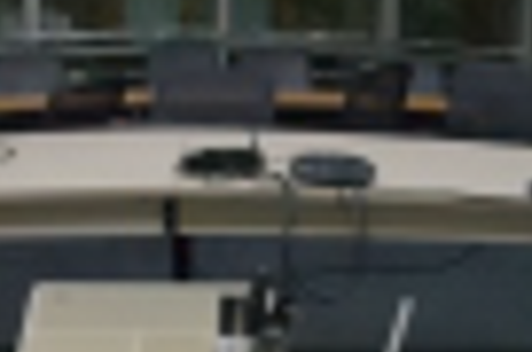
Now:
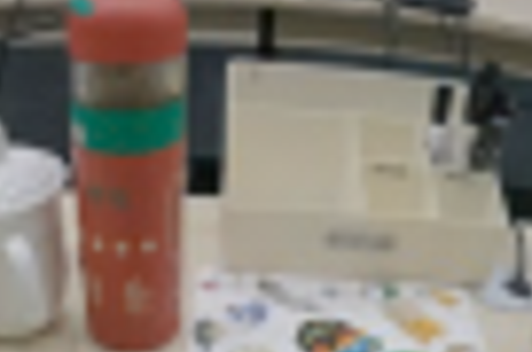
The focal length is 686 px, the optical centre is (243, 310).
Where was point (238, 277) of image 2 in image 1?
out of view
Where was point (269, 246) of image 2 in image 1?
out of view
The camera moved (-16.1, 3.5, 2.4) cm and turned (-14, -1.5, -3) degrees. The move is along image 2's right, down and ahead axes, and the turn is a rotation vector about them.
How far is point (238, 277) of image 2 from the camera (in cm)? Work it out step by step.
Same point in image 1: out of view, so can't triangulate
Estimated depth ≈ 52.3 cm
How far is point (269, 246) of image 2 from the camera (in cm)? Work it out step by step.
Same point in image 1: out of view, so can't triangulate
Estimated depth ≈ 51.3 cm
